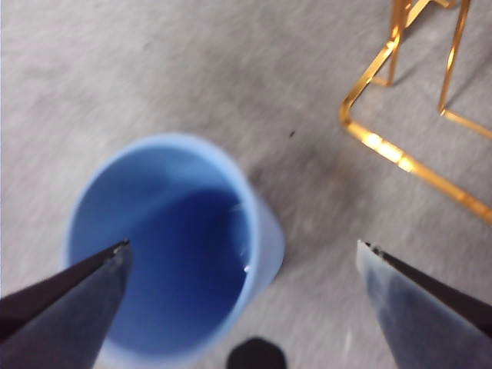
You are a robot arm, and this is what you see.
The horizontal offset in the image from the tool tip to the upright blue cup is 5 centimetres to the left.
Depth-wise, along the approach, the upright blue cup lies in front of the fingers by 5 centimetres.
